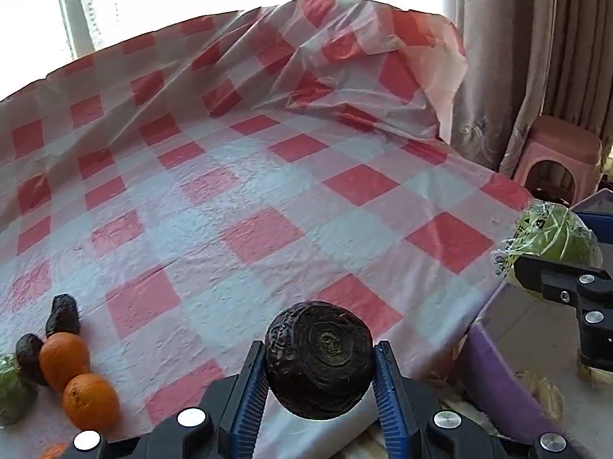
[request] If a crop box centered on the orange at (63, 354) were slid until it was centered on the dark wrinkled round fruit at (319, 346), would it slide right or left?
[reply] right
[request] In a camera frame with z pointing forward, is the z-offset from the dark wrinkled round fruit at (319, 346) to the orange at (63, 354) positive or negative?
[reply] positive
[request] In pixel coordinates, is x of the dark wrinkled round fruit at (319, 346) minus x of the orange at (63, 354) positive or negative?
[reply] positive
